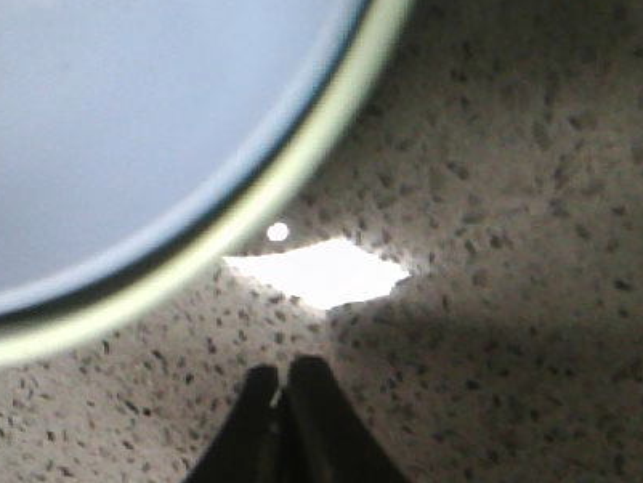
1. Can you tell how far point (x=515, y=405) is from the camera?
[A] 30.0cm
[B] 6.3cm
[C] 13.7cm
[C]
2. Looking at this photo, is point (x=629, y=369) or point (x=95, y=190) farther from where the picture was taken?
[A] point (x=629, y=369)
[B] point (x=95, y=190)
[A]
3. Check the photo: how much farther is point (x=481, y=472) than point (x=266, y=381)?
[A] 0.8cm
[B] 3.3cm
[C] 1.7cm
[B]
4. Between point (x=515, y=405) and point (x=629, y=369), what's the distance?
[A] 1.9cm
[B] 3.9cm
[A]
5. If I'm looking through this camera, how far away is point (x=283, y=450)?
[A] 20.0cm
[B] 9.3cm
[B]
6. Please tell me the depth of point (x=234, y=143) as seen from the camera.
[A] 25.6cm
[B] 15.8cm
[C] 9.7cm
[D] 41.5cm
[C]
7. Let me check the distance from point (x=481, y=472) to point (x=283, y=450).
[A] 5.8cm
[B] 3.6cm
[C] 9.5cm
[A]
